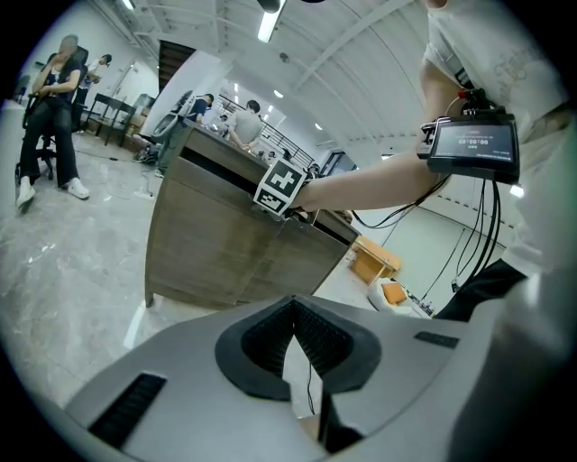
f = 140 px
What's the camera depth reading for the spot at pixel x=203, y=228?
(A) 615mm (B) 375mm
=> B
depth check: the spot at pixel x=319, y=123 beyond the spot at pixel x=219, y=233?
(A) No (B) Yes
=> B
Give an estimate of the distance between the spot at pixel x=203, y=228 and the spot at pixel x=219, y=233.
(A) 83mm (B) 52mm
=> B
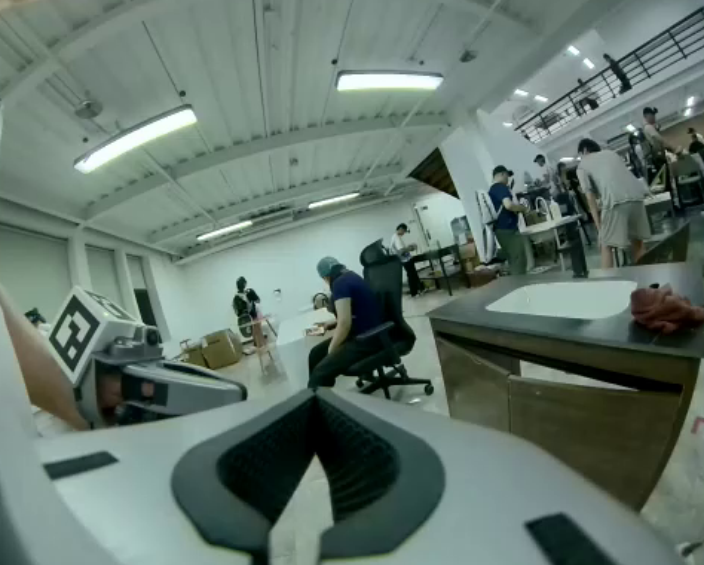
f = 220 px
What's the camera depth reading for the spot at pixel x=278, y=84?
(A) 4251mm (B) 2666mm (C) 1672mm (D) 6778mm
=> C
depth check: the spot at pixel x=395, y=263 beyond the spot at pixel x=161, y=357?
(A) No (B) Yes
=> B
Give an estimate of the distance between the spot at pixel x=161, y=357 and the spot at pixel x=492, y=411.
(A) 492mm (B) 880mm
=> B
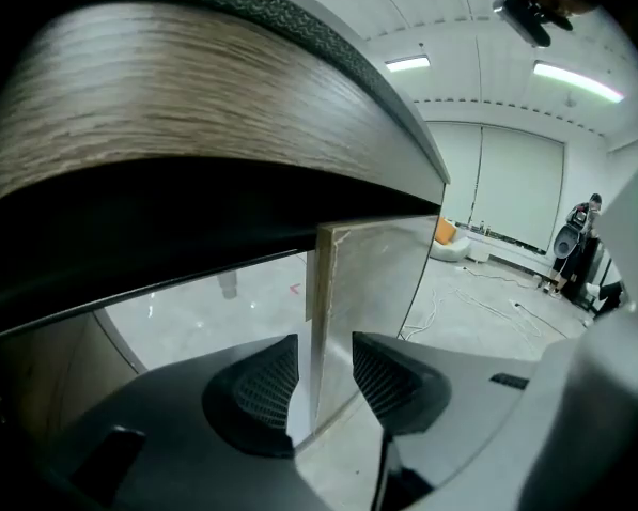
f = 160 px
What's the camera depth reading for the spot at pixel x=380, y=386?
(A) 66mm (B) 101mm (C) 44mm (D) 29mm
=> A
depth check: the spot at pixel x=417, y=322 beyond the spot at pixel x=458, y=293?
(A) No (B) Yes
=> A
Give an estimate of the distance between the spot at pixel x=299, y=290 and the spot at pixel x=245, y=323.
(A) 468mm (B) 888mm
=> A
